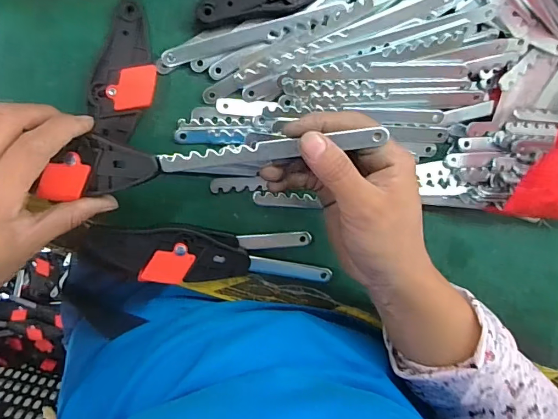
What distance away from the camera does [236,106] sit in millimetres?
338

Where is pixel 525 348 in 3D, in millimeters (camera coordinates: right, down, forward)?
(235, 133, 420)

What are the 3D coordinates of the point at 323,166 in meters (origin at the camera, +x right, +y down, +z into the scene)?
(0.027, -0.027, 0.263)

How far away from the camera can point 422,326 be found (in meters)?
0.30

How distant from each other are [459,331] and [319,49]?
0.23 m

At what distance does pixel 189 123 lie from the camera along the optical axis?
33.3cm

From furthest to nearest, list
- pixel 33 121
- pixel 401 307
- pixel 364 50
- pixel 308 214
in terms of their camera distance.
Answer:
pixel 308 214
pixel 364 50
pixel 401 307
pixel 33 121

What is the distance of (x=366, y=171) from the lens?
284 millimetres

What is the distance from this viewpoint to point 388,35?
333 millimetres

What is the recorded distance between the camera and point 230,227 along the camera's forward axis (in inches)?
14.04

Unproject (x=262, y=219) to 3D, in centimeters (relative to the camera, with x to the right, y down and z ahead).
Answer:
(-1.5, 0.8, 36.4)

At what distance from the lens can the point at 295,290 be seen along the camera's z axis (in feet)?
1.24

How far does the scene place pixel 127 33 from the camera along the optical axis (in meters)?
0.31

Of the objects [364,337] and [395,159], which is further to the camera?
[364,337]

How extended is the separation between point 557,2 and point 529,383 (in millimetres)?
295

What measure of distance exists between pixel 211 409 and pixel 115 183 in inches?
6.17

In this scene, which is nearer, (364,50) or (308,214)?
(364,50)

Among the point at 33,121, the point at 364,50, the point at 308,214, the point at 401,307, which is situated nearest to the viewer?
the point at 33,121

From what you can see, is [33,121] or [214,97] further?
[214,97]

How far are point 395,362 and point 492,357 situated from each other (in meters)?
0.07

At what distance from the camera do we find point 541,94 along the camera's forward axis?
377 mm

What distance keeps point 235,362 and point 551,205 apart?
28.4 cm

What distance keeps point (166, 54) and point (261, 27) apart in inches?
3.04
